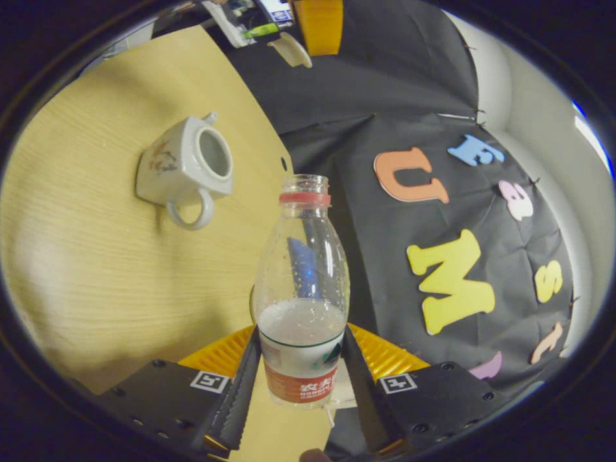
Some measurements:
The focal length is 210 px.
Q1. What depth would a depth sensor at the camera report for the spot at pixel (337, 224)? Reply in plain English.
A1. Relative to the camera, the spot at pixel (337, 224) sits at a depth of 69 centimetres.

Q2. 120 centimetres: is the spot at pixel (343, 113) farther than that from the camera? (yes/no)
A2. no

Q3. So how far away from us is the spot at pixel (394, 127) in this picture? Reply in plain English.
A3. The z-distance from the camera to the spot at pixel (394, 127) is 86 centimetres.

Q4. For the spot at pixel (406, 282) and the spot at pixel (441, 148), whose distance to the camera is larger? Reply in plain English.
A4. Measured from the camera, the farther of the spot at pixel (406, 282) and the spot at pixel (441, 148) is the spot at pixel (441, 148).

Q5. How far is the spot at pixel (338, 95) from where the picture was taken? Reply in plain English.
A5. Along the camera's viewing axis, the spot at pixel (338, 95) is 74 centimetres out.

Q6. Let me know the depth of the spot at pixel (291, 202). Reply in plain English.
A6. Relative to the camera, the spot at pixel (291, 202) sits at a depth of 11 centimetres.

